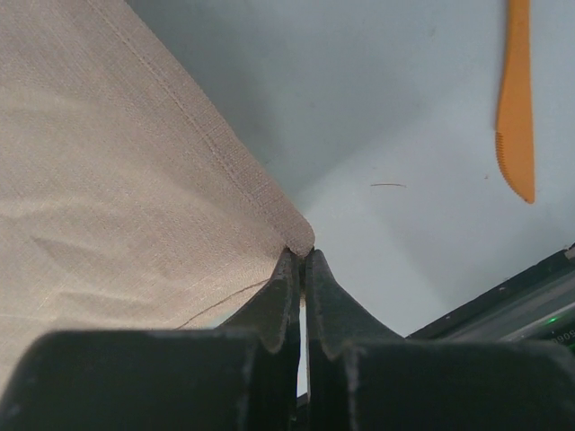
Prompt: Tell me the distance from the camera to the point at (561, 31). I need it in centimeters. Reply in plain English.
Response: The point at (561, 31) sits about 13.4 cm away.

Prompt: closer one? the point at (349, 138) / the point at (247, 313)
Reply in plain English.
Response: The closer one is the point at (247, 313).

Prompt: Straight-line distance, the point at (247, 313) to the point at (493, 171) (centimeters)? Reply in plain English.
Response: roughly 12.8 cm

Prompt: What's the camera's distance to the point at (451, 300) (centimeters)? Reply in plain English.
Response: Depth: 19.4 cm.

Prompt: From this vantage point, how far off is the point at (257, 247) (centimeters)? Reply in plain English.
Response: I'd say 17.2 cm.

